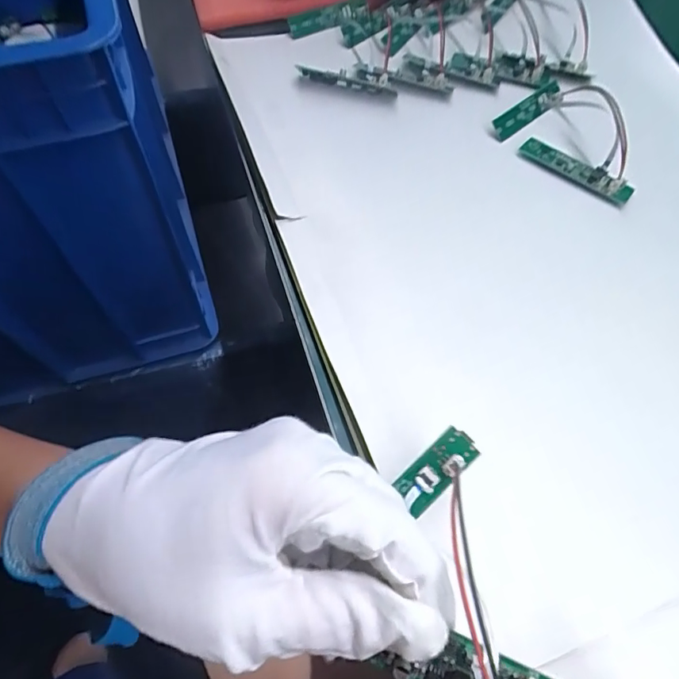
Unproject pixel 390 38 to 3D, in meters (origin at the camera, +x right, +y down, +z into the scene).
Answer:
(0.045, -0.265, 0.422)

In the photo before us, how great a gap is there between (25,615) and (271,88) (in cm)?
39.5

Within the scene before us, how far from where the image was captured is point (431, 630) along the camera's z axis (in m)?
0.134

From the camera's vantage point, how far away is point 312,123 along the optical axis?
40.9 centimetres

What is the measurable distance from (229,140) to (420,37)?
0.385 m

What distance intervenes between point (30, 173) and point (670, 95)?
62.7 cm

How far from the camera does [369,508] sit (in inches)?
5.37

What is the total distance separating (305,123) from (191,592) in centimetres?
37.6

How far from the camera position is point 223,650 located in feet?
0.432

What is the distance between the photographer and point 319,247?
1.588 feet

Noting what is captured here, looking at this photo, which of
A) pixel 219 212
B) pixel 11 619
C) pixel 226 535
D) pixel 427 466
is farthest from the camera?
pixel 219 212

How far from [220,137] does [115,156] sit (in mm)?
518

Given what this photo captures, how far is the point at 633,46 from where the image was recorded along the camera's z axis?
501 millimetres

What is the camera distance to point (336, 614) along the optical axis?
0.137 m

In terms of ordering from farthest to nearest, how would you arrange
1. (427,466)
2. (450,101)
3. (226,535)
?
(450,101)
(427,466)
(226,535)

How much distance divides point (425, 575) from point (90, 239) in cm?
28.8

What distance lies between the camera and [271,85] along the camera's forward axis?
1.265 feet

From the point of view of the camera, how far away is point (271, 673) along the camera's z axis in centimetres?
33.0

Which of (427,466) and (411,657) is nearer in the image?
(411,657)

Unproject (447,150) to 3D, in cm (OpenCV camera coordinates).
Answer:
(8.8, -15.4, 39.0)

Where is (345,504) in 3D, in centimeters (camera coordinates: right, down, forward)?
(0.2, 4.6, 13.4)

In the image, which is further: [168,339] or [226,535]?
[168,339]

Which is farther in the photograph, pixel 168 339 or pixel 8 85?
pixel 168 339
